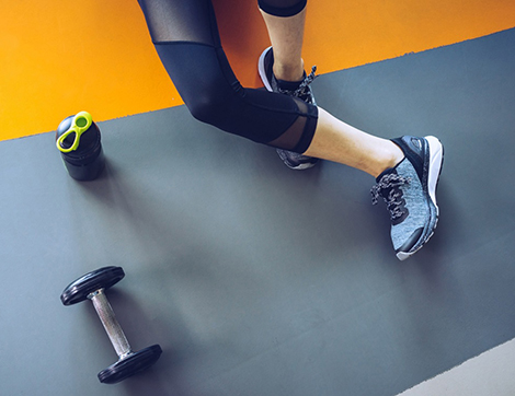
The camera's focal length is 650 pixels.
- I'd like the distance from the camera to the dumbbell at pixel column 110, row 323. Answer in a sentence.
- It's 1.34m away.
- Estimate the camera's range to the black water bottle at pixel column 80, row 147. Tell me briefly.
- 1.36m, roughly.
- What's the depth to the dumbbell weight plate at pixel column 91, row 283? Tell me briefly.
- Depth: 1.32m.
